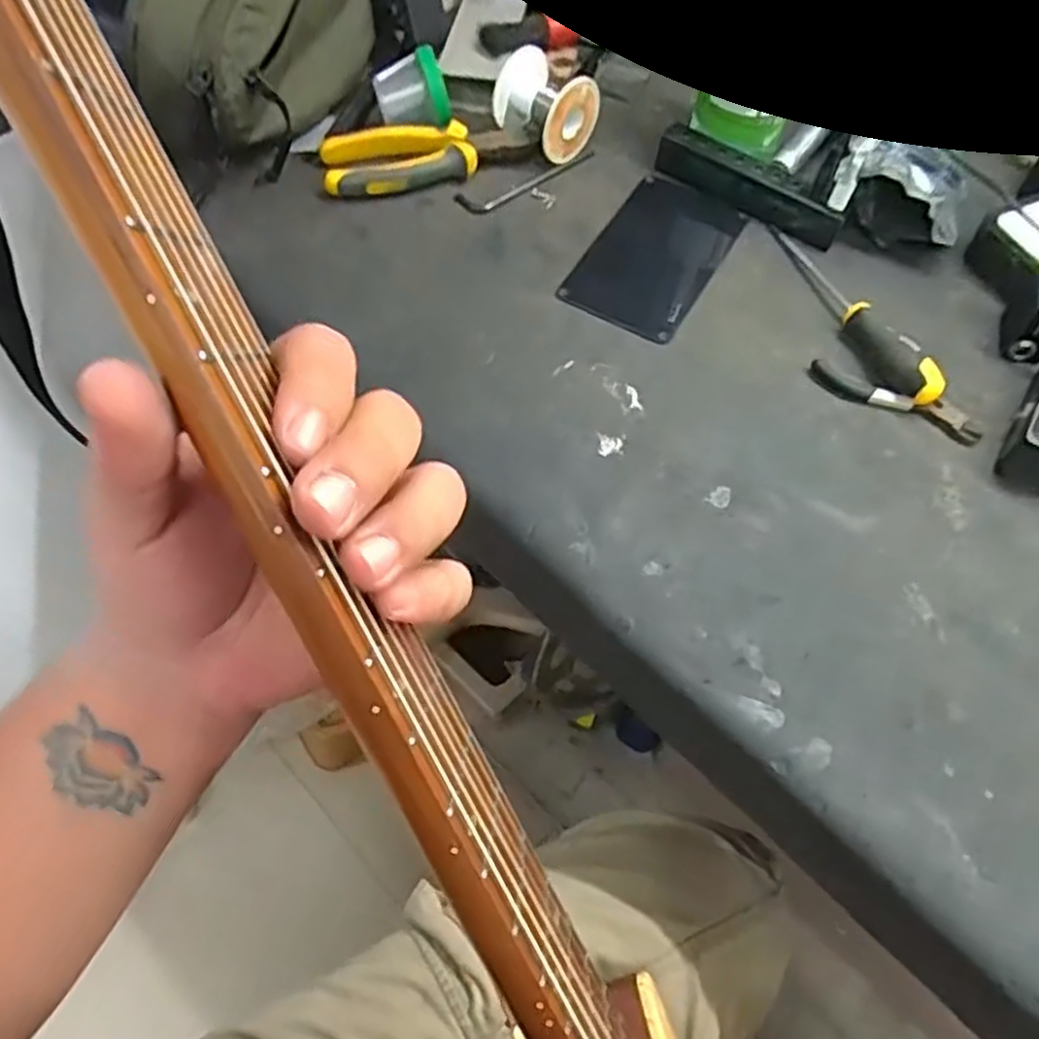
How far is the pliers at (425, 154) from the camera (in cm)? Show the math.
Opposite edges: (322, 169), (533, 144)
True size parallel to the image plane ~ 15.0 cm
Size in the image = sqrt((533 - 322)**2 + (169 - 144)**2) = 212 px
Focal length ~ 750 px
Depth = focal length * true size / size in the image = 750 * 15.0 / 212 = 53.1 cm
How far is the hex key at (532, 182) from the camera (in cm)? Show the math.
Opposite edges: (453, 200), (594, 156)
True size parallel to the image plane ~ 10.6 cm
Size in the image = sqrt((594 - 453)**2 + (200 - 156)**2) = 148 px
Depth = focal length * true size / size in the image = 750 * 10.6 / 148 = 53.7 cm
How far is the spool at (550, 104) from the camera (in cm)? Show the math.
Opposite edges: (496, 78), (594, 133)
True size parallel to the image plane ~ 8.0 cm
Size in the image = sqrt((594 - 496)**2 + (133 - 78)**2) = 112 px
Depth = focal length * true size / size in the image = 750 * 8.0 / 112 = 53.6 cm
